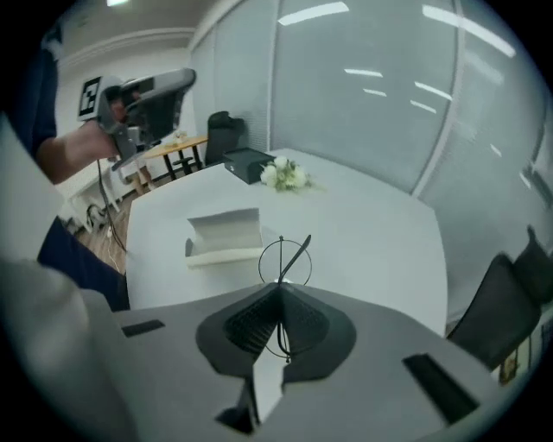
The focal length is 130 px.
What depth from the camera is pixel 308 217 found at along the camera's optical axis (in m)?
0.337

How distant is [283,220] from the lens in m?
0.326

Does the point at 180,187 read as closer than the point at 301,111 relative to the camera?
Yes

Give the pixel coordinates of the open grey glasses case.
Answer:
(226, 236)

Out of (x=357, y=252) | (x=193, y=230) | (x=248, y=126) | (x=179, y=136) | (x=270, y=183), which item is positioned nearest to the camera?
(x=357, y=252)

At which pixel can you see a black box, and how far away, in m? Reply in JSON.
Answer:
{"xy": [247, 162], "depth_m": 0.431}

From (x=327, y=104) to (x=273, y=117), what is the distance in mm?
469

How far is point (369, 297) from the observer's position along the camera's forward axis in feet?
0.596

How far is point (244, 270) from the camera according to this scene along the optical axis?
22.6 cm

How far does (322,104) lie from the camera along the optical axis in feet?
1.968

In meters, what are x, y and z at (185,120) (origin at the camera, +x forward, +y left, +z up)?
(1.858, 1.813, 1.940)

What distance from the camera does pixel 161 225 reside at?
29.9 cm

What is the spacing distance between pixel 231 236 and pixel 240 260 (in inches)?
2.61

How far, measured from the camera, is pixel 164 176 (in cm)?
243.5

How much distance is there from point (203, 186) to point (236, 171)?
5.62 inches

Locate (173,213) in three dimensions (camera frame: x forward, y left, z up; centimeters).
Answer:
(33.7, 32.1, 1.9)

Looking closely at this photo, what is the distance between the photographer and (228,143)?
1.203 meters

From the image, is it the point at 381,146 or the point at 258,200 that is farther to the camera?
the point at 381,146

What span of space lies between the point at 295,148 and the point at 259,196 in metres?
0.701
